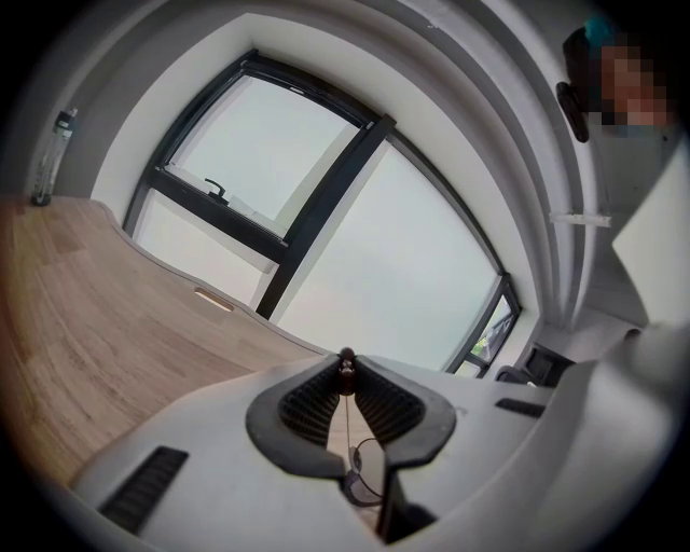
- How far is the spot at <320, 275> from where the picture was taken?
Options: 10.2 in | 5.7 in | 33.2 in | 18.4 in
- 33.2 in
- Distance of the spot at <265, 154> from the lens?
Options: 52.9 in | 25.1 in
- 25.1 in
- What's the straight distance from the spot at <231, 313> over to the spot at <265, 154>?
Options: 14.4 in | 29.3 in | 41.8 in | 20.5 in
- 29.3 in
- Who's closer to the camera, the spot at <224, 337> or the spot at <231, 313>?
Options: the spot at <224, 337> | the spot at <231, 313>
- the spot at <224, 337>
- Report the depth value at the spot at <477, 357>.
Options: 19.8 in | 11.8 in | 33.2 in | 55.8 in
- 55.8 in
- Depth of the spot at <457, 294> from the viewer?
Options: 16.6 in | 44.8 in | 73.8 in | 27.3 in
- 44.8 in
